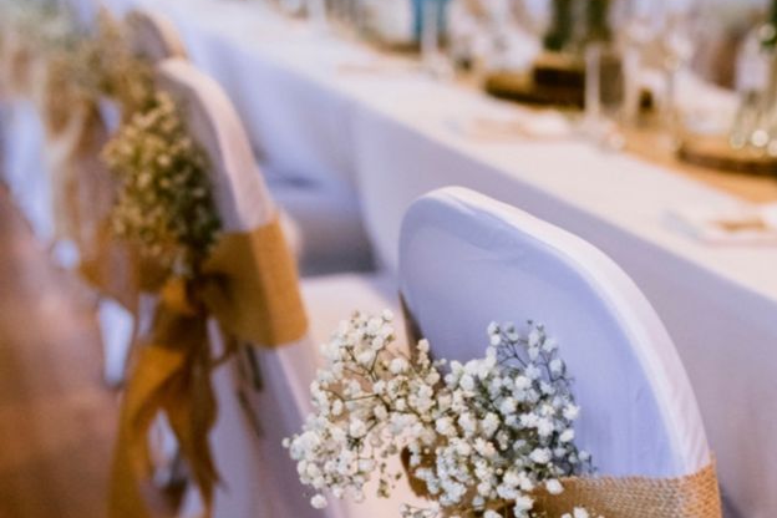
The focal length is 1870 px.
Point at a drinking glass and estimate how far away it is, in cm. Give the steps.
Location: (604, 96)
Edges: (602, 44), (609, 150)
Size in pixels = sqrt((609 - 602)**2 + (150 - 44)**2) = 106 px
True size ~ 12.7 cm
Depth = focal length * true size / size in pixels = 1870 * 12.7 / 106 = 224.0 cm
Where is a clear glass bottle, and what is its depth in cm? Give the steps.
Location: (768, 94)
Edges: (763, 155), (771, 26)
Size in pixels = sqrt((771 - 763)**2 + (155 - 26)**2) = 129 px
True size ~ 14.6 cm
Depth = focal length * true size / size in pixels = 1870 * 14.6 / 129 = 211.6 cm
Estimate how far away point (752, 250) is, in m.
1.72
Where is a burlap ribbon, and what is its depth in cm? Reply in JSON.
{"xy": [187, 376], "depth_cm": 186.6}
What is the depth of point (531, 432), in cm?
122.6
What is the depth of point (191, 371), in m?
1.86
